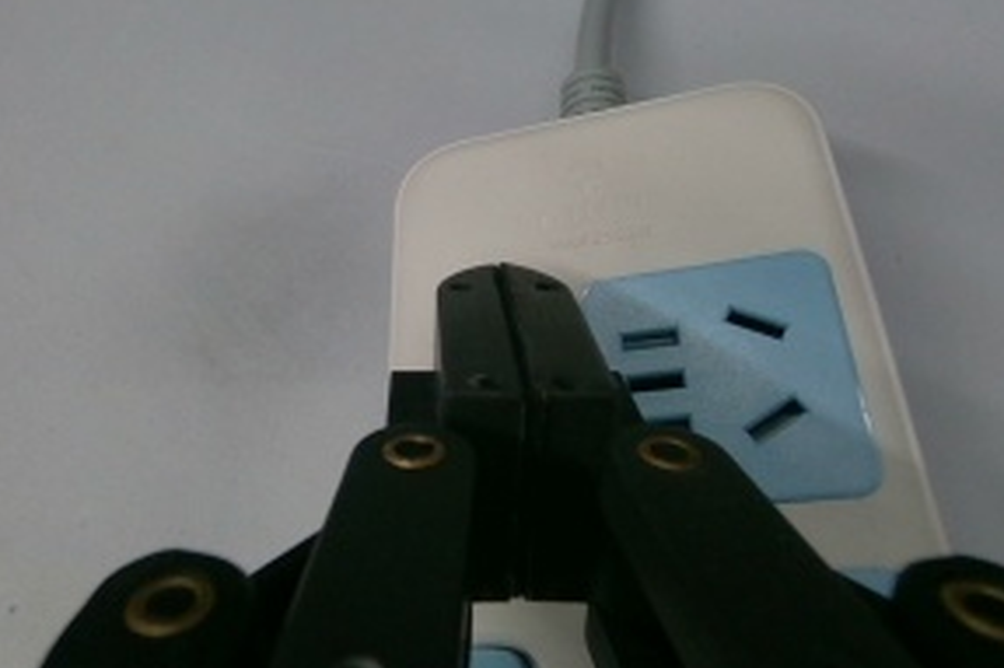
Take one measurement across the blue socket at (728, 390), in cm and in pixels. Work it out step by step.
Real size ≈ 2.7 cm
Edge pixels: (645, 413), (851, 357)
Size in the image = √((851 − 645)² + (413 − 357)²) = 213 px
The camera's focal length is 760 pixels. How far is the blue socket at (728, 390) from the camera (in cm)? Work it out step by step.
Depth = focal length × real size / size in the image = 760 × 2.7 / 213 = 9.6 cm
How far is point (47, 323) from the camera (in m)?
0.19
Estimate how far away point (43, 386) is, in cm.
18.4
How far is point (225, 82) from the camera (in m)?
0.21
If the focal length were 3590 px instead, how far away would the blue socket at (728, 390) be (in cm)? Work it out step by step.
Depth = focal length × real size / size in the image = 3590 × 2.7 / 213 = 45.5 cm
